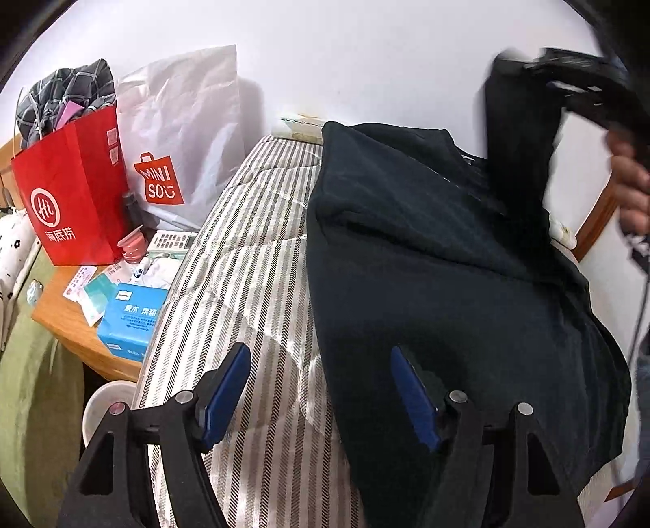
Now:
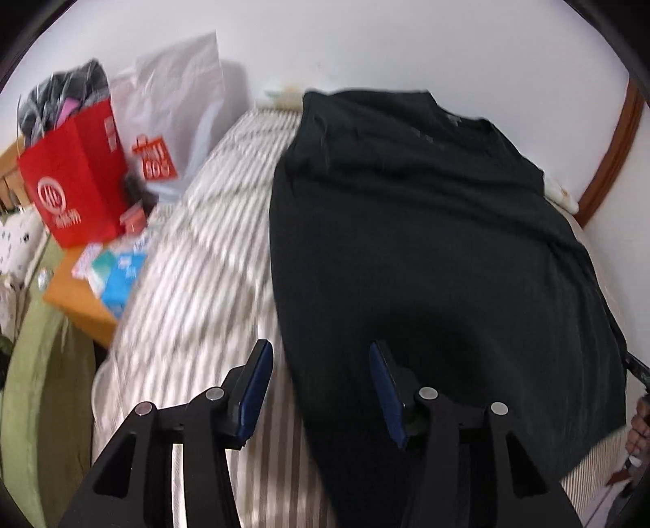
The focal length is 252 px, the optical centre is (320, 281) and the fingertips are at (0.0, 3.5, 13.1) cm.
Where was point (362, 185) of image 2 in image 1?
[387, 233]
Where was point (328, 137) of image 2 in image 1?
[354, 177]
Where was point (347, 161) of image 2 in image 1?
[374, 205]
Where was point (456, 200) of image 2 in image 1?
[471, 248]
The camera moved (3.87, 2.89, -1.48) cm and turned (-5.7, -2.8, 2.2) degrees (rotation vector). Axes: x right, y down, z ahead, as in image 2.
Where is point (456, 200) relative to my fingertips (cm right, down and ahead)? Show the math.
In image 1: (471, 248)
Lens distortion: too large to triangulate
Depth by eye ≈ 25.0 cm
Right of the camera ≈ 15.8 cm
Down from the camera ≈ -9.3 cm
Offset = (right, down, depth) - fingertips = (15.8, -9.3, 25.0) - (0.0, 3.5, 13.1) = (15.8, -12.8, 11.9) cm
Is that point where the fingertips would close? no
